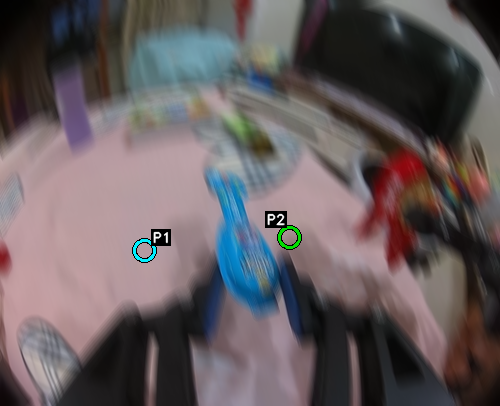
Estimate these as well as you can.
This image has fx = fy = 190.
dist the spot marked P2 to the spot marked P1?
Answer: 5.9 inches
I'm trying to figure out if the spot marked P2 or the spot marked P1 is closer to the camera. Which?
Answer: the spot marked P1
